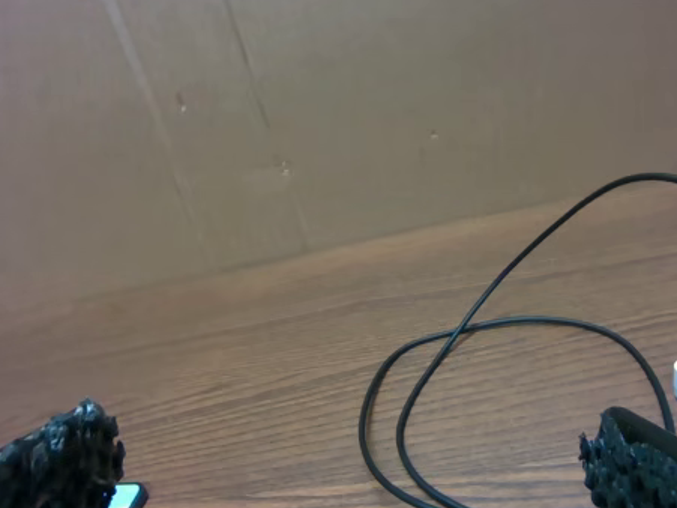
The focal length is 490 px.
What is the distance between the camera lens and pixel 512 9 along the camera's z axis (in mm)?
512

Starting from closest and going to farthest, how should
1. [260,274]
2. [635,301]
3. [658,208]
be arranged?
[635,301], [658,208], [260,274]

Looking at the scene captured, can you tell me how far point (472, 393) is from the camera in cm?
35.0

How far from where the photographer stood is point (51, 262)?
2.434 ft

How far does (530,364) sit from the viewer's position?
35.8 cm

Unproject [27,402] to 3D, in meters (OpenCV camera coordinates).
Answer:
(-0.325, 0.155, 0.523)

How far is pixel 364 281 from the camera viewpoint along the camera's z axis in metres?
0.546

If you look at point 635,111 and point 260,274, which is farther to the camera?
point 260,274

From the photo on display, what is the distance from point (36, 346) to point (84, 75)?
0.352 metres

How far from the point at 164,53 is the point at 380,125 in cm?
27.3

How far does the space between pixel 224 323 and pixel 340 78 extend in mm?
312

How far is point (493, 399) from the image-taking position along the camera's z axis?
1.113ft

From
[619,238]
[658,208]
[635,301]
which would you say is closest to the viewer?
[635,301]

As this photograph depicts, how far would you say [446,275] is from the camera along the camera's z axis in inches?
20.00

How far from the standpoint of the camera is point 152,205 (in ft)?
2.222

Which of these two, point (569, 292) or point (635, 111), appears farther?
point (635, 111)

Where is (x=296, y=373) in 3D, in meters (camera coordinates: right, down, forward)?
(-0.036, 0.106, 0.434)

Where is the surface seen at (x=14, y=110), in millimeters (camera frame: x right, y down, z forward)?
(-422, -187, 649)

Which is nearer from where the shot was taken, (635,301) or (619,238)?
(635,301)

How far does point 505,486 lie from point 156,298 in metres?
0.531

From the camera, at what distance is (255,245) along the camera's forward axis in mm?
680

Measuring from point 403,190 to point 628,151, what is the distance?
10.61 inches

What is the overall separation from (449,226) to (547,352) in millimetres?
271
